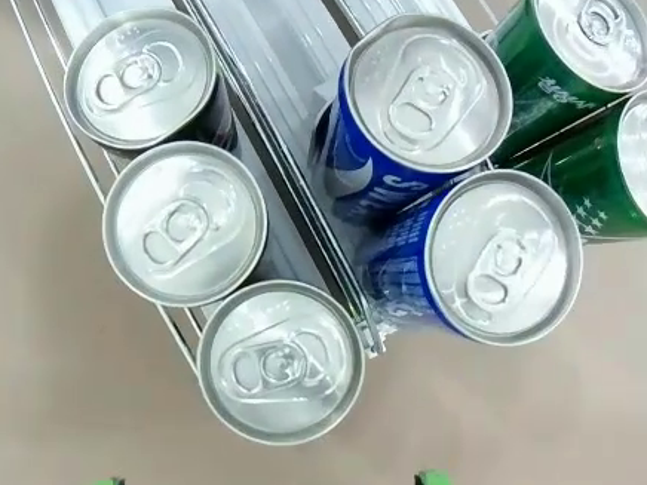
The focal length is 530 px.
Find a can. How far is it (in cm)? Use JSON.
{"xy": [281, 362], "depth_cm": 16.5}
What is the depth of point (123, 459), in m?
0.297
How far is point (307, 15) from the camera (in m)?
0.273
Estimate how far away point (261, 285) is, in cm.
16.2
